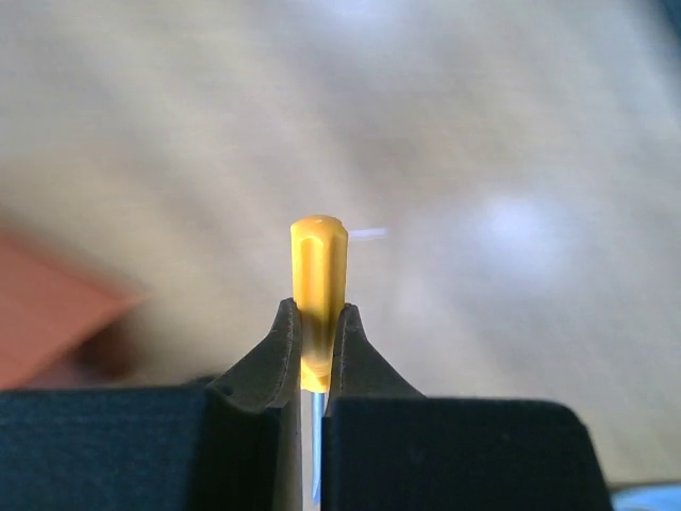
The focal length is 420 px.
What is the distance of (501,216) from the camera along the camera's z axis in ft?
0.645

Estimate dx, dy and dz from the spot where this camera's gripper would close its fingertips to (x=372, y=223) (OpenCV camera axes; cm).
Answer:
(2.2, -3.9, 7.3)

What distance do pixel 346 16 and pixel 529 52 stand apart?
78 millimetres

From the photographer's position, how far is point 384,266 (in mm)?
231

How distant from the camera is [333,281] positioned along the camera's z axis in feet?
0.407

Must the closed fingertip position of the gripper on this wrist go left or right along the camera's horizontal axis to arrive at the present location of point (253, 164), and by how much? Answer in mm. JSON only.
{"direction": "left", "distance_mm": 43}

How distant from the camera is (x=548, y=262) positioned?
199 mm

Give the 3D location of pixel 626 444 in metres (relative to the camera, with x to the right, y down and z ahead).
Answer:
(0.158, 0.102, 0.230)

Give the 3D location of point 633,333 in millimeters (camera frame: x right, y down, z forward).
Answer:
(141, 35, 200)

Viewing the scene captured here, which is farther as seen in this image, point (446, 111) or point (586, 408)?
point (586, 408)

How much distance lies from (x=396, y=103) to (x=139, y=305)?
0.251 metres

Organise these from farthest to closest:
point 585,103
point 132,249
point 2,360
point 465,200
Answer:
point 132,249 → point 2,360 → point 465,200 → point 585,103

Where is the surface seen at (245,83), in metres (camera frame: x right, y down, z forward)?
(-0.050, -0.090, 0.211)

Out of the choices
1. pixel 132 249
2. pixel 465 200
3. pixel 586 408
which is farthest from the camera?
pixel 132 249

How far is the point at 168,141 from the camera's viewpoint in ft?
0.798

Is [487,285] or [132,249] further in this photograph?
[132,249]

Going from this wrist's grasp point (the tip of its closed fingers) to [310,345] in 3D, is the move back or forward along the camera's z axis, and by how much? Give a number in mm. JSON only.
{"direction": "back", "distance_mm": 48}

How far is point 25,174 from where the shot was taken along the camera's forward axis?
0.301 m

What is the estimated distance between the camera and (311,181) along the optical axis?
0.223 m

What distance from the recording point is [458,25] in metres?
0.168

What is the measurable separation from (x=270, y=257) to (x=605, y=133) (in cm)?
18.2

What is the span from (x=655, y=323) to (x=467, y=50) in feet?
0.500

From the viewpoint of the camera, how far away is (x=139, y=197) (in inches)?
10.72

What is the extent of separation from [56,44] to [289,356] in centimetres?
25.8

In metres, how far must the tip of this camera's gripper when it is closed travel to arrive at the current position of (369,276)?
0.092

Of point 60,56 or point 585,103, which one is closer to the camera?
point 585,103

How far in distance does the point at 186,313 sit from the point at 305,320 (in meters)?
0.212
